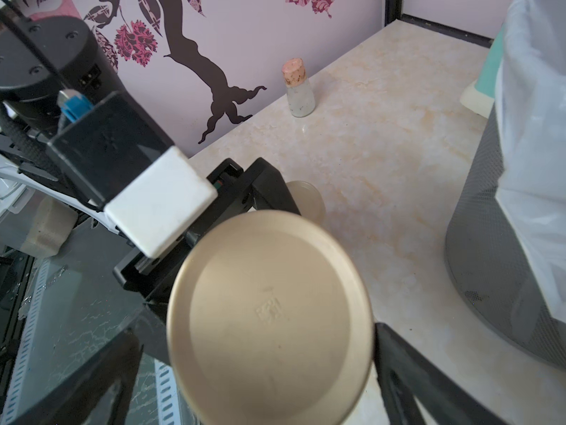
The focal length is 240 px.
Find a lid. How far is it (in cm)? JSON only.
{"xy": [268, 316], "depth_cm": 9.6}
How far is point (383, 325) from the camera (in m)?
0.09
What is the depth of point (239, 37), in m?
0.59
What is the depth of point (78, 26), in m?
0.13
